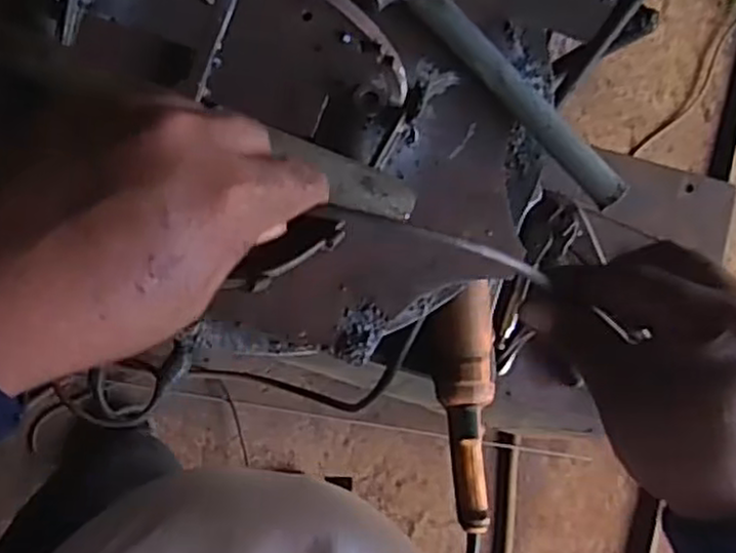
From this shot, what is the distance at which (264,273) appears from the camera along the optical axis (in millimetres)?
489

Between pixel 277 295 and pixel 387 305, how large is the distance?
0.08 meters

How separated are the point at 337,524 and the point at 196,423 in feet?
3.22

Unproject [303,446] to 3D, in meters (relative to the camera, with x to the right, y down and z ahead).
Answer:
(-0.116, 0.302, 1.280)

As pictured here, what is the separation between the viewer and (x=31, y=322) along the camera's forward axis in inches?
7.82

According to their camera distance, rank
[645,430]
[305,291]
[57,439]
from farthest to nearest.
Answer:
[57,439], [305,291], [645,430]

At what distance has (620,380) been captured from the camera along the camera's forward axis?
0.32m

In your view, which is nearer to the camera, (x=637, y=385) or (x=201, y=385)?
(x=637, y=385)

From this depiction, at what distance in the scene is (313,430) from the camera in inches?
50.53

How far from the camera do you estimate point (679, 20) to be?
160.8 centimetres

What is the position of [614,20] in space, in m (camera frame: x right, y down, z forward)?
(0.179, -0.189, 0.578)

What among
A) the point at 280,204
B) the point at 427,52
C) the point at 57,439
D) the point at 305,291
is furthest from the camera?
the point at 57,439

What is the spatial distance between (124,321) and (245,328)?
0.29 metres

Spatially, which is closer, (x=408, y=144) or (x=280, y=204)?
(x=280, y=204)

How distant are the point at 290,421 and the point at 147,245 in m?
1.11

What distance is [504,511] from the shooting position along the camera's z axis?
4.328 feet

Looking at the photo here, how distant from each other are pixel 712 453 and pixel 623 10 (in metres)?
0.38

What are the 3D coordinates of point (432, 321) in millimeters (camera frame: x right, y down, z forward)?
(64, 48, 784)

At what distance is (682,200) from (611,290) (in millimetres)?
648

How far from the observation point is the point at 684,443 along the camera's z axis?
30.4 centimetres

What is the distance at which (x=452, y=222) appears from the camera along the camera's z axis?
21.23 inches

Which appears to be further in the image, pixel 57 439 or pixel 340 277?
pixel 57 439

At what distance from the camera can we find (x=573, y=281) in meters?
0.32
